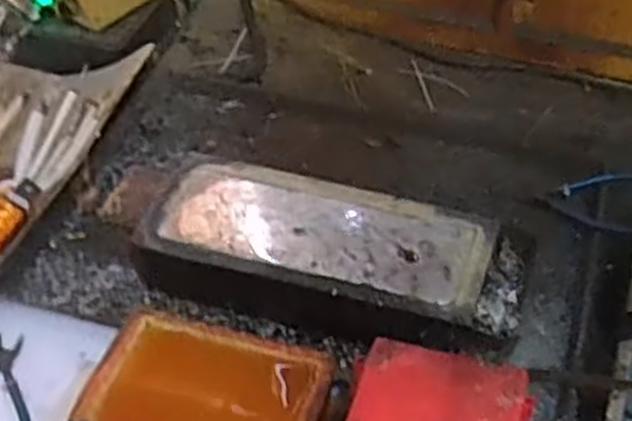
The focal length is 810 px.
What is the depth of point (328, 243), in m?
0.787
